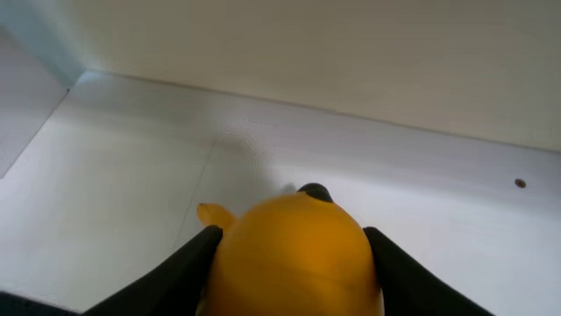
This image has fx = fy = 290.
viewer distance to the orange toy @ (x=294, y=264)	2.9 inches
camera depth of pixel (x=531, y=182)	8.5 inches
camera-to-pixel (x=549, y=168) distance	8.7 inches
